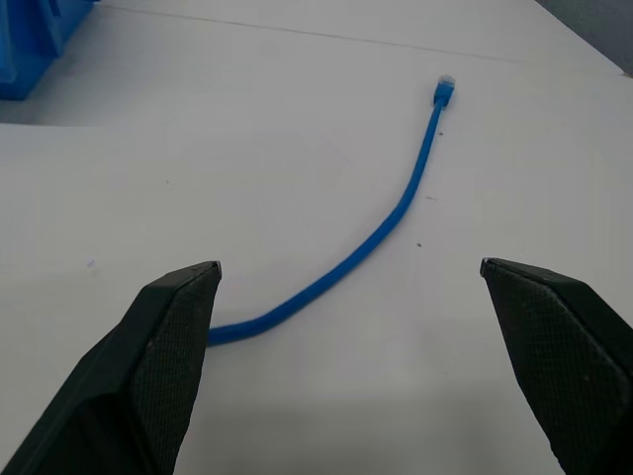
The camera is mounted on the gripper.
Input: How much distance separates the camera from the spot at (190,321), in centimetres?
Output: Roughly 7.9 cm.
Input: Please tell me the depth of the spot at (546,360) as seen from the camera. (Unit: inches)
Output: Roughly 2.9 in.
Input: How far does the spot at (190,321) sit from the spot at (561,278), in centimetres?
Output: Roughly 7.6 cm.
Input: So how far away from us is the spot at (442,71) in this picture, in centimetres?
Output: Roughly 28.1 cm.
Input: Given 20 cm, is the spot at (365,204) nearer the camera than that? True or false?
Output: True.
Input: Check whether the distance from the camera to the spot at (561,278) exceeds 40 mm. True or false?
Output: True.
